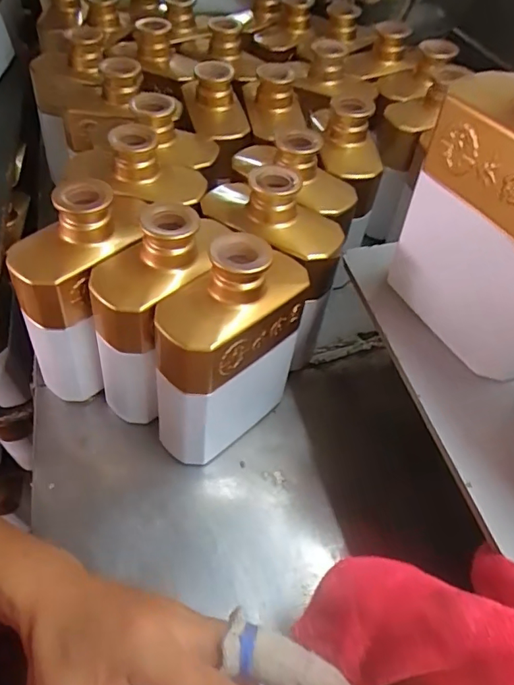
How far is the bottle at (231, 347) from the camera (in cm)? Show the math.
Opposite edges: (246, 233), (195, 466)
Physical span ≈ 16.5 cm
Apparent span = √((246 - 195)² + (466 - 233)²) = 239 px
Focal length ≈ 500 px
Distance = focal length · physical span / apparent span = 500 · 16.5 / 239 = 34.5 cm
